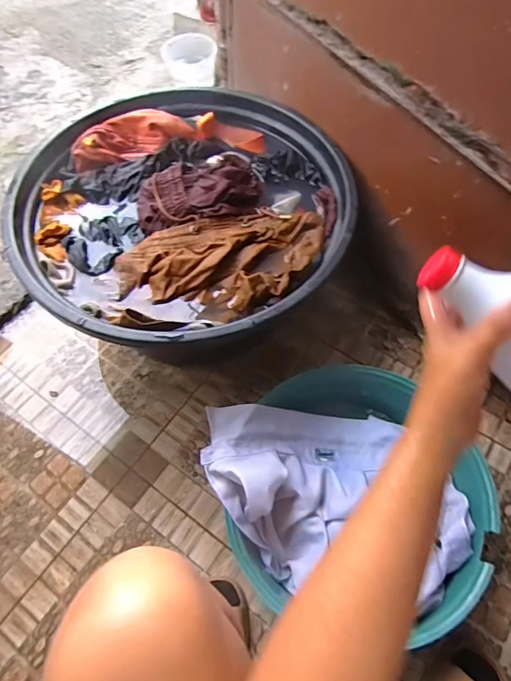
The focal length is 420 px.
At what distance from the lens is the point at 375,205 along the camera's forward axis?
2.449ft

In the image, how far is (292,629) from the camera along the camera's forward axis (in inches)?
9.54

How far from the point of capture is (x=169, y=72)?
115.7 centimetres

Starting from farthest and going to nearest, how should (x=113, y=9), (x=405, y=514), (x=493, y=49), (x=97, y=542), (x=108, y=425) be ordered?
(x=113, y=9) > (x=108, y=425) > (x=97, y=542) > (x=493, y=49) > (x=405, y=514)

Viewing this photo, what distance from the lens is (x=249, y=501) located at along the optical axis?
0.545 meters

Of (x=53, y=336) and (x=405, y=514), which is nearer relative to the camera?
(x=405, y=514)

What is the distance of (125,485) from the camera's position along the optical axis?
2.320ft

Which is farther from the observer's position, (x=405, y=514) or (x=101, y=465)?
(x=101, y=465)

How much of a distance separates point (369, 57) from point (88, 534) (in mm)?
835

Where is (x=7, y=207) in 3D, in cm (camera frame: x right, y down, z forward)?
(-38.7, -20.8, 65.4)

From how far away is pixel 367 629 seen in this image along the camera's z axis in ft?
0.779

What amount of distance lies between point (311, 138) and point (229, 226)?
24.7 centimetres

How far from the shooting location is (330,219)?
69.3cm

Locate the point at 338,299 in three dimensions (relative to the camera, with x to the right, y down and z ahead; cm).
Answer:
(16.9, -8.3, 84.6)

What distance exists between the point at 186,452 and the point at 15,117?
3.408 ft

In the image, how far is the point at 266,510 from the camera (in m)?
0.553

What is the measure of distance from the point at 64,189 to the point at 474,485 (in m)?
0.807

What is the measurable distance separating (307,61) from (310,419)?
60.9cm

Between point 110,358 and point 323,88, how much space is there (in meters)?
0.616

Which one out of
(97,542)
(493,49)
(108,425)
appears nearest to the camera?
(493,49)

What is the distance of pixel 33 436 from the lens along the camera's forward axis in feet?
2.426

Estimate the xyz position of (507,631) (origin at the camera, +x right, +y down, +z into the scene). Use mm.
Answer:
(360, 416, 599)

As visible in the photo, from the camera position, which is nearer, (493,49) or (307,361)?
(493,49)
